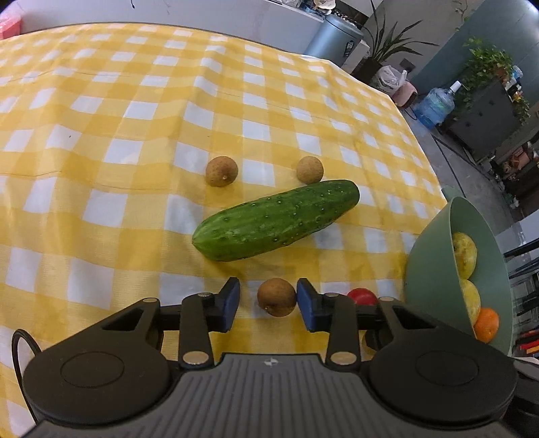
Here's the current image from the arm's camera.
For someone behind the camera facing the same way, is the yellow checked cloth at (115,117) on their left-hand side?
Options: no | yes
yes
If this photo were cut into a left photo and a right photo, which one, left or right, would the green bowl at (433,291) mostly be missing from?
Options: right | left
left
